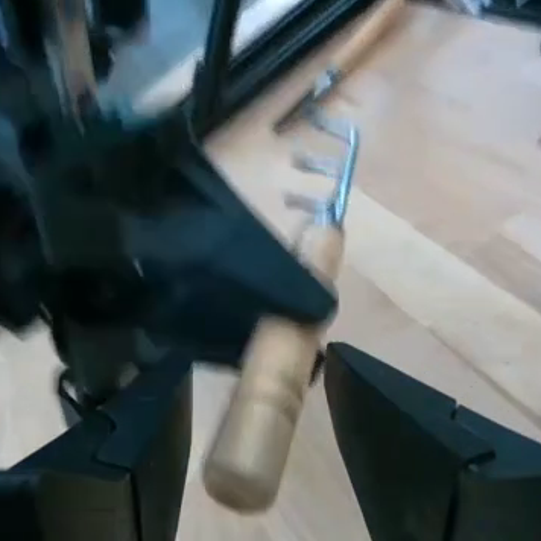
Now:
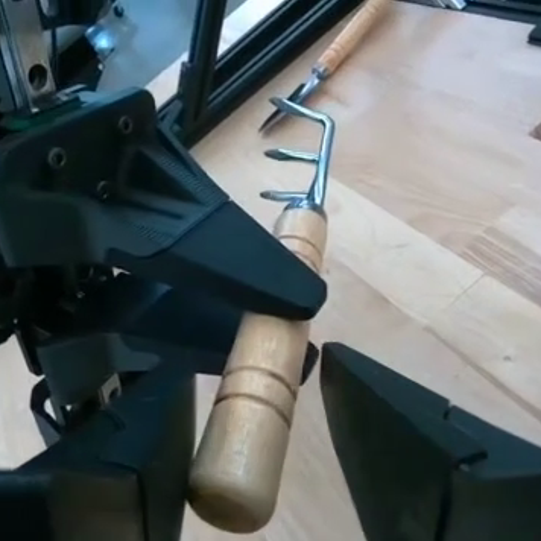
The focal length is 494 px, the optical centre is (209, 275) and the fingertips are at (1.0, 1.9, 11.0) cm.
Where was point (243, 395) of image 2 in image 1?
[257, 392]
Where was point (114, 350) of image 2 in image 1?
[139, 343]
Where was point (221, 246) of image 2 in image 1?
[243, 257]
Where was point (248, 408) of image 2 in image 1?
[260, 403]
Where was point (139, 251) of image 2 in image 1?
[169, 257]
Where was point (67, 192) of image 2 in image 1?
[107, 204]
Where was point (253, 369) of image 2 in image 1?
[266, 368]
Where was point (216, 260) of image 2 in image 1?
[239, 264]
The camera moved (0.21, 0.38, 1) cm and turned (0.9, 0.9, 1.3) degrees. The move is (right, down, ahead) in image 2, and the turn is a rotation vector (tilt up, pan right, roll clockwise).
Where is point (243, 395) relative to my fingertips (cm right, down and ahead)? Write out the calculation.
In image 1: (257, 392)
Lens distortion: small
Corrected for the turn = (257, 392) rotated by (-0.9, -0.9, -1.3) degrees = (252, 399)
Shift in x = 252 - 243 = 9 px, too small to triangulate
Depth by eye ≈ 9.2 cm
Right of the camera = (x - centre x) · depth / focal length = (243 - 209) · 9.2 / 494 = 0.6 cm
Down from the camera = (y - centre y) · depth / focal length = (395 - 275) · 9.2 / 494 = 2.2 cm
Offset = (right, down, depth) - fingertips = (0.6, 2.2, 9.2) - (1.0, 1.9, 11.0) = (-0.4, 0.3, -1.8) cm
Between the fingers? yes
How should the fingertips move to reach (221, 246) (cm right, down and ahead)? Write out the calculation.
In image 1: (243, 257)
Lens distortion: small
Corrected for the turn = (243, 257) rotated by (-0.9, -0.9, -1.3) degrees = (235, 264)
Shift in y = 264 - 246 = 18 px
Pixels from centre = 264 - 275 = -11 px
Depth = (focal length · move down - pixels from centre · move ahead) / shift = (494 · 0.38 - (-11) · 1) / 18 = (187.72 - (-11)) / 18 = 198.72 / 18 = 11.0 cm
Right of the camera = (x - centre x) · depth / focal length = (221 - 209) · 11.0 / 494 = 0.3 cm
Down from the camera = (y - centre y) · depth / focal length = (246 - 275) · 11.0 / 494 = -0.6 cm
Offset = (right, down, depth) - fingertips = (0.3, -0.6, 11.0) - (1.0, 1.9, 11.0) = (-0.7, -2.5, 0.0) cm
Between the fingers? no
